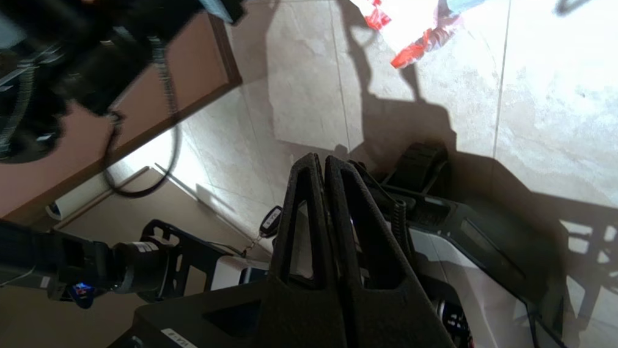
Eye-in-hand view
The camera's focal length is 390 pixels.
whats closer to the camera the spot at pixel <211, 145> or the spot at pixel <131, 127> spot at pixel <131, 127>
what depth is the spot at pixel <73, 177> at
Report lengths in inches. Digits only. 28.4
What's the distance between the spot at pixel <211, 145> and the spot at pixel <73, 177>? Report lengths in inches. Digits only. 22.7
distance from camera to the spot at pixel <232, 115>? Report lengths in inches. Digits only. 43.8
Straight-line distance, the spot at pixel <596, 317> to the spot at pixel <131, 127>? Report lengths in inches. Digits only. 39.3
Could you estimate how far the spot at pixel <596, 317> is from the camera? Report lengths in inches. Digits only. 30.5
